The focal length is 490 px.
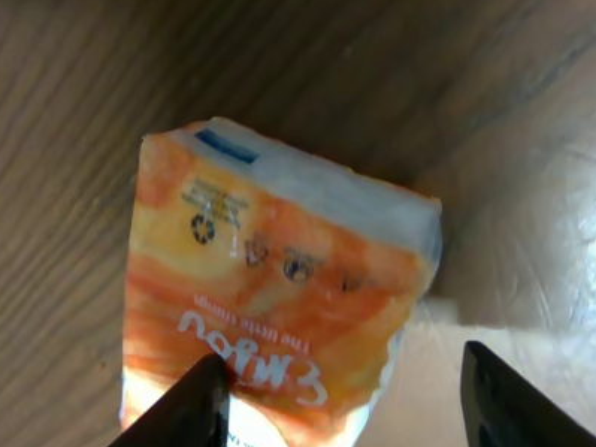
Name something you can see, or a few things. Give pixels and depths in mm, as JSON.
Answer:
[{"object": "orange-and-white packet", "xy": [271, 292], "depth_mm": 83}]

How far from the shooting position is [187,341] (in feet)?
0.305

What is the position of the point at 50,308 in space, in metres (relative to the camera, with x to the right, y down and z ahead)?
(-0.070, 0.024, 0.143)

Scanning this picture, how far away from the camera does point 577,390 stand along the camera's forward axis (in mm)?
103

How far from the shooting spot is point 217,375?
8.9cm

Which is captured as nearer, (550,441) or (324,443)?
(550,441)

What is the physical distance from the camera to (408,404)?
0.387 feet

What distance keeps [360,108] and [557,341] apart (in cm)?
6.4

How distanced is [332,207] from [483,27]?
41 millimetres

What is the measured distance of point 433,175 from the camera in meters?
0.094

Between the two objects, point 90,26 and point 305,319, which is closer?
point 305,319

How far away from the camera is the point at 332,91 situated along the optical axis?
0.308ft

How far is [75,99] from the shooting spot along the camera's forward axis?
113 mm

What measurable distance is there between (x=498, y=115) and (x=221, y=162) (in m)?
0.051

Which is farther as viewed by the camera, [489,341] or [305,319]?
[489,341]

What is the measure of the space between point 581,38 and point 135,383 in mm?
107

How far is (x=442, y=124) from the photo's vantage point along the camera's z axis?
90 millimetres

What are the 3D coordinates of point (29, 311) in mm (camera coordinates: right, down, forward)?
(-77, 25, 146)
